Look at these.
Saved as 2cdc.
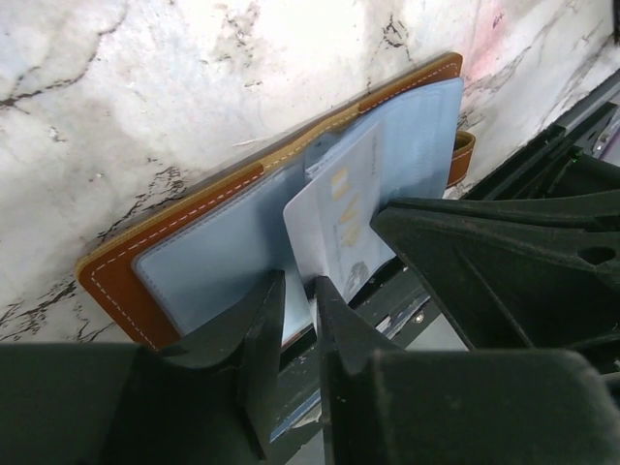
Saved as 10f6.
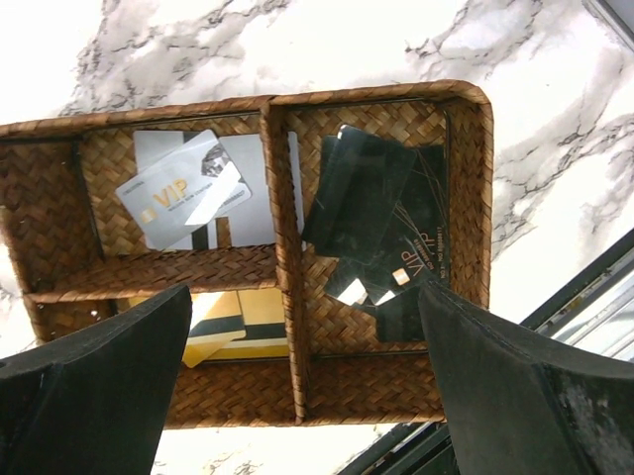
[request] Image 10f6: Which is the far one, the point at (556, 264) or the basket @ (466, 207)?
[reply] The point at (556, 264)
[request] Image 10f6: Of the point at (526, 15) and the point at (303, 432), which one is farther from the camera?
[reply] The point at (303, 432)
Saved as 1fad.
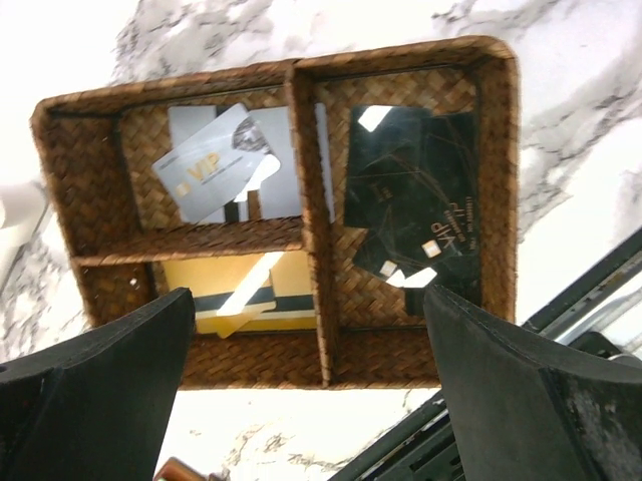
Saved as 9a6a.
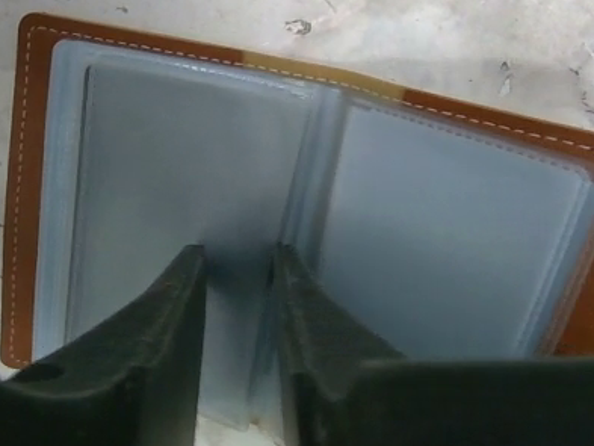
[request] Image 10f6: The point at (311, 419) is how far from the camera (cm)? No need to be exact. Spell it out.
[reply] Twenty-four centimetres
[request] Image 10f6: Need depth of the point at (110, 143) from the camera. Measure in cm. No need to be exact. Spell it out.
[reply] Twenty-seven centimetres
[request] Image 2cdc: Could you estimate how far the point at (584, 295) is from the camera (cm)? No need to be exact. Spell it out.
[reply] Thirteen centimetres
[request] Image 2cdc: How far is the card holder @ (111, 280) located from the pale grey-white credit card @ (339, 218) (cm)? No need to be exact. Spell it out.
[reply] Eight centimetres
